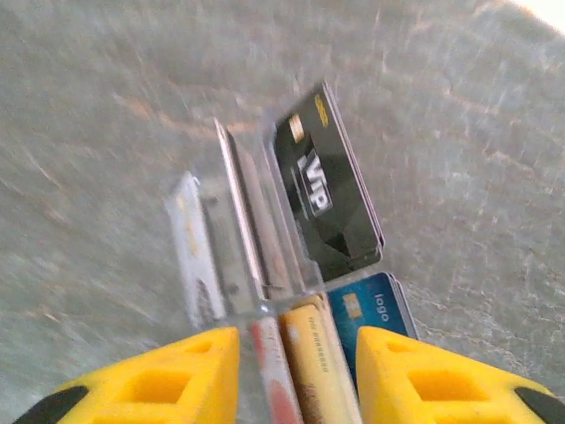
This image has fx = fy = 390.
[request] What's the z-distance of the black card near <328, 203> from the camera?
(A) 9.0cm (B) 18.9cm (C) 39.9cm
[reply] (B) 18.9cm
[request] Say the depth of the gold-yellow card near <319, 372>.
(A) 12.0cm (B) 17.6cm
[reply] (B) 17.6cm
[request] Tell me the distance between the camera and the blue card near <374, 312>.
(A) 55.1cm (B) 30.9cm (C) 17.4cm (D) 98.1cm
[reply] (C) 17.4cm
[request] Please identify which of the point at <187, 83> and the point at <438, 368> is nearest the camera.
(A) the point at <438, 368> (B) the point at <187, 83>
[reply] (A) the point at <438, 368>
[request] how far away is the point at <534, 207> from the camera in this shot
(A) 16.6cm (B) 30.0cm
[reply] (B) 30.0cm
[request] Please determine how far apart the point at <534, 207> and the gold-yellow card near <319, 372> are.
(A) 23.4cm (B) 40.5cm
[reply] (A) 23.4cm
